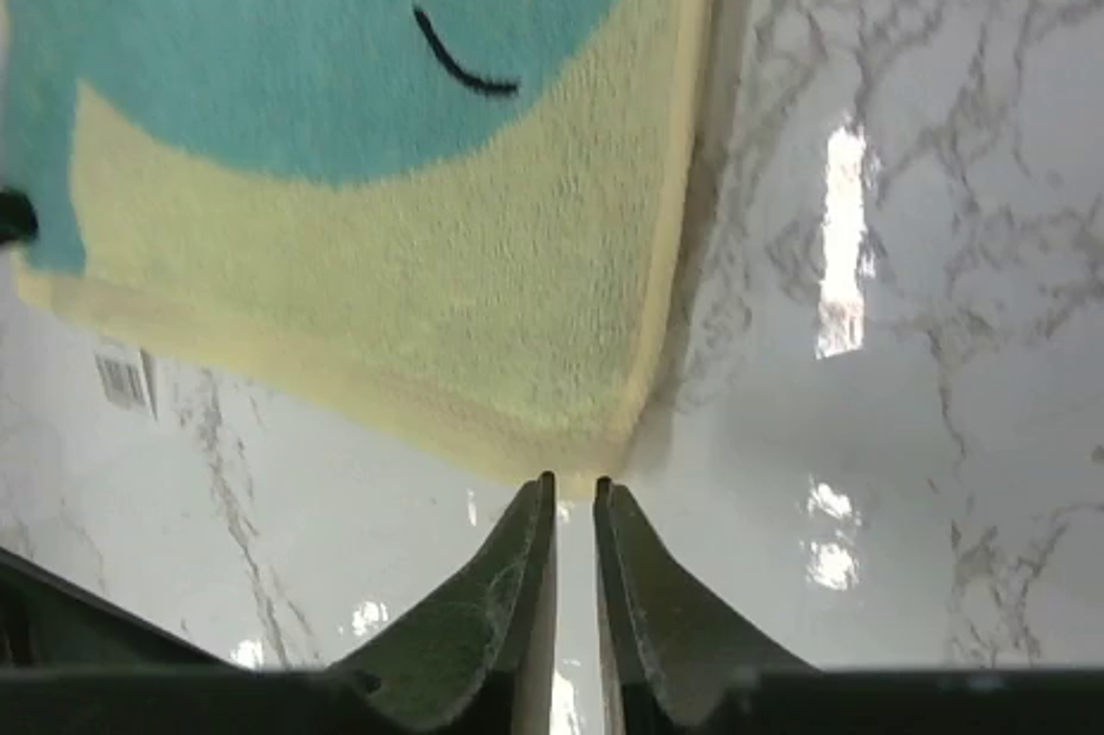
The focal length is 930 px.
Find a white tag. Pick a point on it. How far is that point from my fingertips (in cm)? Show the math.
Where the fingertips would meet: pixel (573, 506), depth ~ 14.9 cm
White tag: pixel (122, 362), depth ~ 29.2 cm
Forward = object depth - fingertip depth = 29.2 - 14.9 = 14.3 cm
Right of the fingertips ~ -14.4 cm
Down from the fingertips ~ -2.5 cm
Total distance = sqrt(forward**2 + right**2 + down**2) = sqrt(14.3**2 + (-14.4)**2 + (-2.5)**2) = 20.4 cm
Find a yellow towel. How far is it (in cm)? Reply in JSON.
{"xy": [472, 300], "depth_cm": 19.6}
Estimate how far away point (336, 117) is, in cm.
20.7
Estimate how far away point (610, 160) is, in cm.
17.1
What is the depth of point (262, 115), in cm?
22.1
